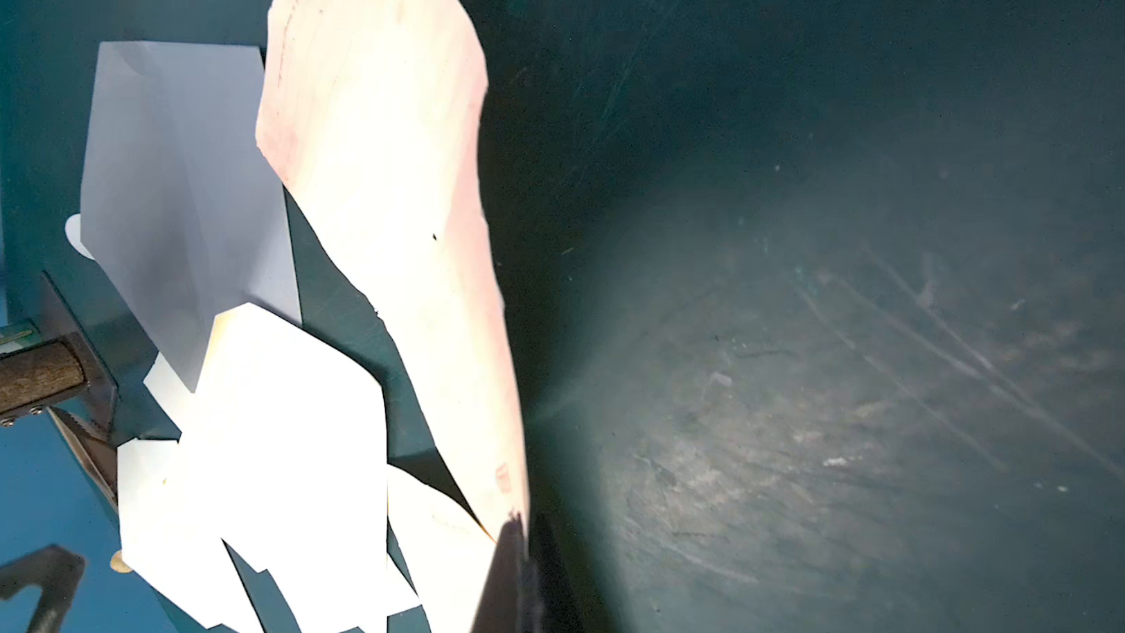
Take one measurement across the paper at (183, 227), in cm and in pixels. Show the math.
Real size ≈ 19.1 cm
Edges: (158, 43), (202, 360)
Size in the image = sqrt((202 - 158)^2 + (360 - 43)^2) = 320 px
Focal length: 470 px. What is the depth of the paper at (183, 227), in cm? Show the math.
Distance = focal length * real size / size in the image = 470 * 19.1 / 320 = 28.1 cm
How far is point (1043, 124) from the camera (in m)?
0.10
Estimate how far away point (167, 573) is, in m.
0.51
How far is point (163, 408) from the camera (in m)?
0.41
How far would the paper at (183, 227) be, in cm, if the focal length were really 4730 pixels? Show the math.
Distance = focal length * real size / size in the image = 4730 * 19.1 / 320 = 282.3 cm
